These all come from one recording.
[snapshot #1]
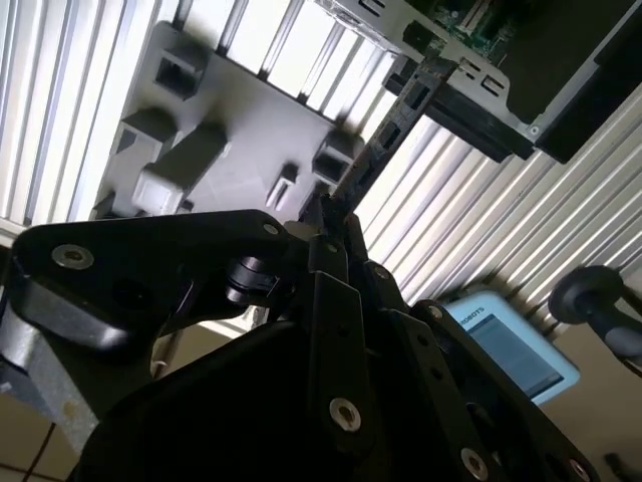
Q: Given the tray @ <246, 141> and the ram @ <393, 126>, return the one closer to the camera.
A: ram
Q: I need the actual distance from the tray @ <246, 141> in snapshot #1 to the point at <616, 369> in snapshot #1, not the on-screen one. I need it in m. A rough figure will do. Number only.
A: 1.86
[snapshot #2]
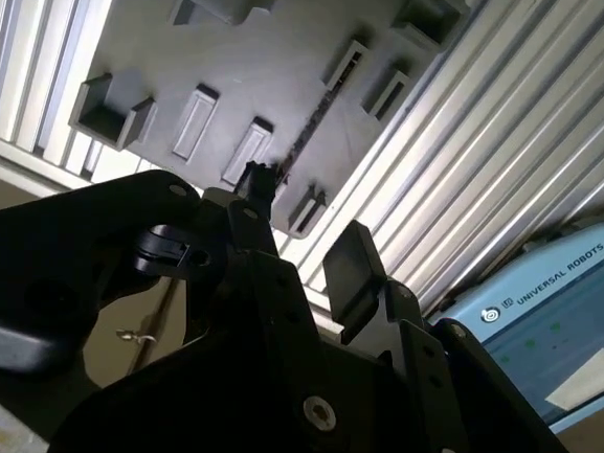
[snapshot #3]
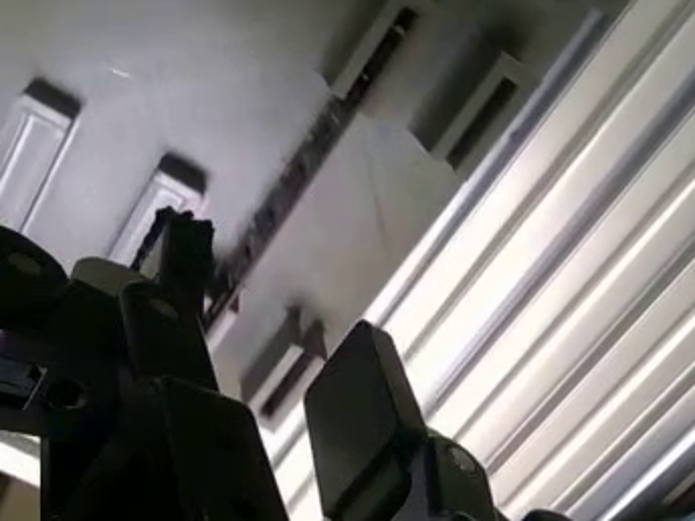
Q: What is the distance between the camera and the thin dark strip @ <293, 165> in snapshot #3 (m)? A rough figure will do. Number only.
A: 0.27
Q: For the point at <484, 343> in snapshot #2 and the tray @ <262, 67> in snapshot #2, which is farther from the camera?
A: point at <484, 343> in snapshot #2
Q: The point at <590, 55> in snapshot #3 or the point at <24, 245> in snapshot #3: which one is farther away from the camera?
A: point at <590, 55> in snapshot #3
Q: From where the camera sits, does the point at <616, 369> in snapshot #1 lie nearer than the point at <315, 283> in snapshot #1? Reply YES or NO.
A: NO
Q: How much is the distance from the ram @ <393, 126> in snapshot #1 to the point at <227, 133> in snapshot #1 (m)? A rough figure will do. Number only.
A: 0.25
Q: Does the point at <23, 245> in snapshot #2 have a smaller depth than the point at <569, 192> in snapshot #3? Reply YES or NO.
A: YES
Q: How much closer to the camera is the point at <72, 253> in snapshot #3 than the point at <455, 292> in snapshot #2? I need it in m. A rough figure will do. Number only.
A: 0.14
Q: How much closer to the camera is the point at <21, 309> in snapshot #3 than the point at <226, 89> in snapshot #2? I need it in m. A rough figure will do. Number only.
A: 0.21
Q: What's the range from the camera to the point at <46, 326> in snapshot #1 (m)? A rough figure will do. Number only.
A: 0.07
